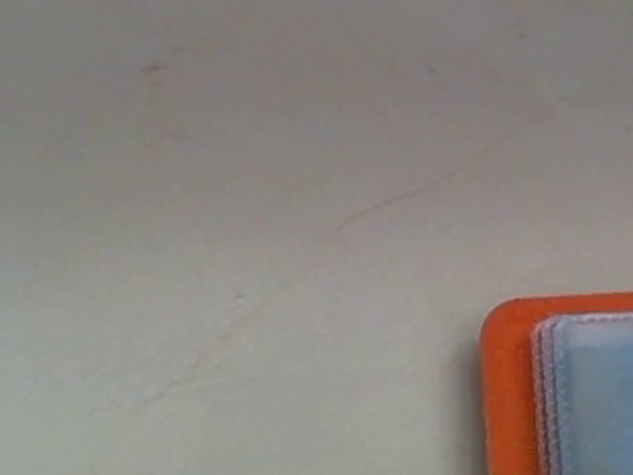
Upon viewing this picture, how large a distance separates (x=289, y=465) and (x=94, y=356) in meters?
0.039

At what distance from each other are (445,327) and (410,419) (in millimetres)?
18

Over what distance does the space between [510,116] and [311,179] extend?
42 mm

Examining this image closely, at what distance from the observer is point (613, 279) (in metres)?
0.151

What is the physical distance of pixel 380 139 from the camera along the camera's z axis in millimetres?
154

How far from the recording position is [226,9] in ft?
0.517

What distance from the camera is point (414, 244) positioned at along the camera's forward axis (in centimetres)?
15.0

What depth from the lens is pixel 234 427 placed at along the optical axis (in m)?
0.141

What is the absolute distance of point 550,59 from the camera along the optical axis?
0.526 feet

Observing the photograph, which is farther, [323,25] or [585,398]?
[323,25]

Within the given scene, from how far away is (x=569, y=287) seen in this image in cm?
15.0

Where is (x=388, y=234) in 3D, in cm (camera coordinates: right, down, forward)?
(1.4, 0.0, 15.0)

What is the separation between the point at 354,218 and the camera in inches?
5.92

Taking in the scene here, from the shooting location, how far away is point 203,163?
0.151 m

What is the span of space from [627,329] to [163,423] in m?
0.084

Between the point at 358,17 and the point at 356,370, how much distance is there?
6.9cm

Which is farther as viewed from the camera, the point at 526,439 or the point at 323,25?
the point at 323,25

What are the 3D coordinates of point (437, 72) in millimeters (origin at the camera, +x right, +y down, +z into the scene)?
(24, -32, 158)

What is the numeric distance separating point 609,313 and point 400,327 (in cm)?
3.8

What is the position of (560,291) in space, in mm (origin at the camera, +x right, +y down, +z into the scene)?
(47, 10, 150)
